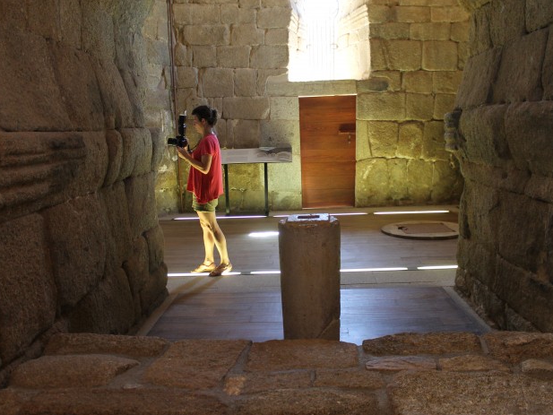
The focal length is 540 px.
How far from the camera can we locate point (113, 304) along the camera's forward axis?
9.70 ft

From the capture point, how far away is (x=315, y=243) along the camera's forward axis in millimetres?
2517

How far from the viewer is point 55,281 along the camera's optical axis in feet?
7.28

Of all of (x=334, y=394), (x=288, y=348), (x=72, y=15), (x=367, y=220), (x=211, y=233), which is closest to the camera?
(x=334, y=394)

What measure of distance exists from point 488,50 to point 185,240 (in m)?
3.82

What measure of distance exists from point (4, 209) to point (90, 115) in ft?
3.36

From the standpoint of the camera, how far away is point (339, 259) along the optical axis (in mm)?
2615

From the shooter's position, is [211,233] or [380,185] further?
[380,185]

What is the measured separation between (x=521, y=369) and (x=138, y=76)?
3.03 metres

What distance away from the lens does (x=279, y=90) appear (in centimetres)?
785

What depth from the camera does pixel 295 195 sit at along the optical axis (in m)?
8.12

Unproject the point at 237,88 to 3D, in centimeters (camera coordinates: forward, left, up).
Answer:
(787, 58, 174)

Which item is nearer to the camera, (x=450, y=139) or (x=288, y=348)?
(x=288, y=348)

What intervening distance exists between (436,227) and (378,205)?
6.22ft

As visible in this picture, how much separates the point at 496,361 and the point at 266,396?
0.80m

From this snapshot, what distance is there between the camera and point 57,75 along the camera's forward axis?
7.78ft

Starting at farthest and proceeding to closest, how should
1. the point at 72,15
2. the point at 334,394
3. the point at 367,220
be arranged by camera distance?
the point at 367,220
the point at 72,15
the point at 334,394

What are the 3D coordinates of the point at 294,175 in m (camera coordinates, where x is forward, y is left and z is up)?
(8.08, -0.27, 0.48)

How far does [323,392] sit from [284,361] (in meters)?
0.34

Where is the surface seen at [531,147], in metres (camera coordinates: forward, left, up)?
(2.73, -1.30, 0.30)

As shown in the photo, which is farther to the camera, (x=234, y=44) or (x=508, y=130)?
(x=234, y=44)

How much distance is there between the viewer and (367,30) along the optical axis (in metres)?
7.72

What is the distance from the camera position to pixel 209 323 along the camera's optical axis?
140 inches
